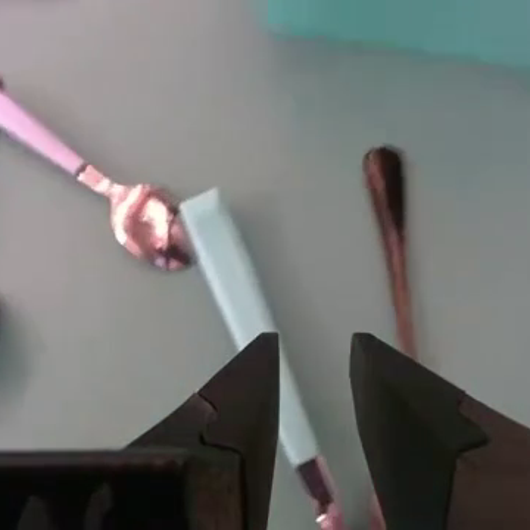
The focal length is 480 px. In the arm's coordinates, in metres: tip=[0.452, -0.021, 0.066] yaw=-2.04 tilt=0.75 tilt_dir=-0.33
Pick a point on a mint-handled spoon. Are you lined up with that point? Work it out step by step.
Mint-handled spoon: pixel (240, 301)
Going straight down, the gripper lands at: (326, 393)
Error right in the image ≈ -0.030 m
Error up in the image ≈ 0.033 m
Image right, in the arm's axes = (cos(yaw), sin(yaw)) = (cos(-2.04), sin(-2.04)) = (-0.452, -0.892)
Image up, in the arm's axes = (-sin(yaw), cos(yaw)) = (0.892, -0.452)
Move = error right · image right + error up · image up = -0.030 · (-0.452, -0.892) + 0.033 · (0.892, -0.452) = (0.043, 0.012) m
Goal = tip + move = (0.452, -0.021) + (0.043, 0.012) = (0.495, -0.009) m
Distance to move = √(0.043² + 0.012²) = 0.045 m
Lined up (within 0.02 m)? 0.045 ≥ 0.02, so no
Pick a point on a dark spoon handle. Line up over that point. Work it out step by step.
Dark spoon handle: pixel (389, 243)
Going straight down, the gripper lands at: (326, 393)
Error right in the image ≈ 0.026 m
Error up in the image ≈ 0.055 m
Image right, in the arm's axes = (cos(yaw), sin(yaw)) = (cos(-2.04), sin(-2.04)) = (-0.452, -0.892)
Image up, in the arm's axes = (-sin(yaw), cos(yaw)) = (0.892, -0.452)
Move = error right · image right + error up · image up = 0.026 · (-0.452, -0.892) + 0.055 · (0.892, -0.452) = (0.037, -0.048) m
Goal = tip + move = (0.452, -0.021) + (0.037, -0.048) = (0.489, -0.069) m
Distance to move = √(0.037² + (-0.048)²) = 0.061 m
Already lined up (within 0.02 m)? 0.061 ≥ 0.02, so no
